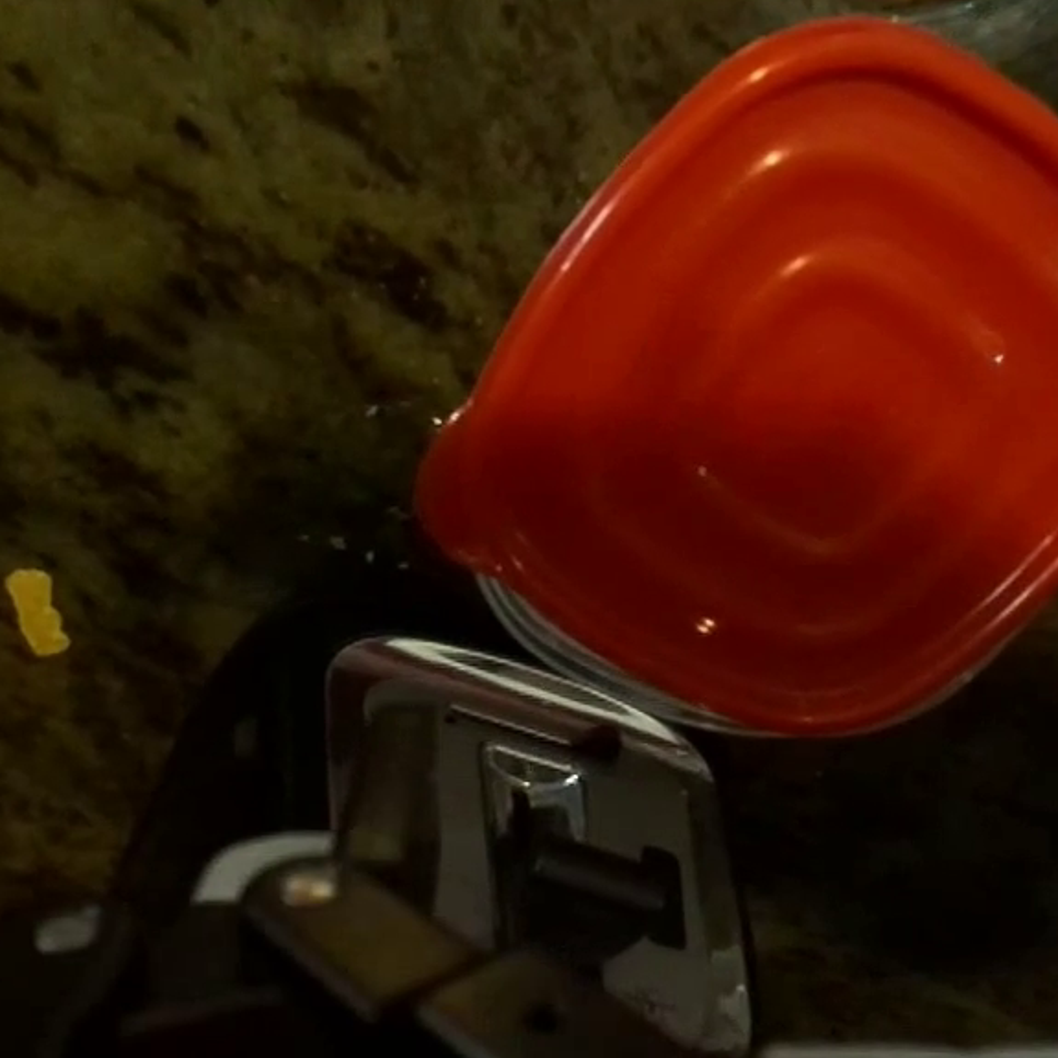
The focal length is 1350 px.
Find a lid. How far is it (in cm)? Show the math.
Location: (825, 389)
Endpoints: (599, 673), (1055, 116)
Size in pixels = sqrt((1055 - 599)**2 + (673 - 116)**2) = 720 px
Actual size ~ 16.4 cm
Distance from the camera = focal length * actual size / size in pixels = 1350 * 16.4 / 720 = 30.7 cm
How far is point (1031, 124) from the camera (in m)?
0.29
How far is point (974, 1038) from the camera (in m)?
0.60
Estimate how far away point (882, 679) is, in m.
0.36
